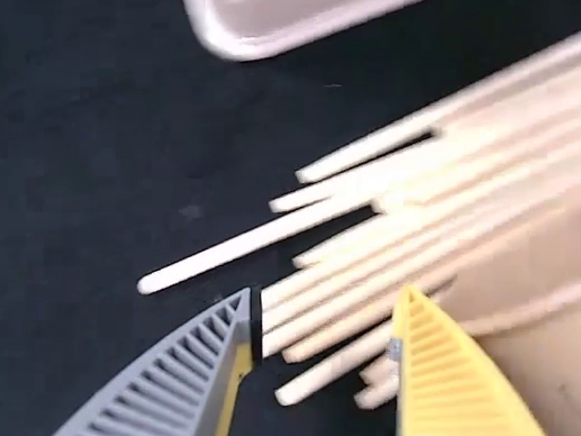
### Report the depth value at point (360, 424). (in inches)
The depth of point (360, 424) is 5.8 in.

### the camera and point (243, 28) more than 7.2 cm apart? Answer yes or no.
yes

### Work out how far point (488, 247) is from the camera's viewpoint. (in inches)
The distance between the lens and point (488, 247) is 6.1 in.

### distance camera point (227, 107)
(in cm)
From where the picture was taken, point (227, 107) is about 17.3 cm away.

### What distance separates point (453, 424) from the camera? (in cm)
The z-distance from the camera to point (453, 424) is 8.4 cm.

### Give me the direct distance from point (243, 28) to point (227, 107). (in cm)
The distance from point (243, 28) to point (227, 107) is 2.5 cm.

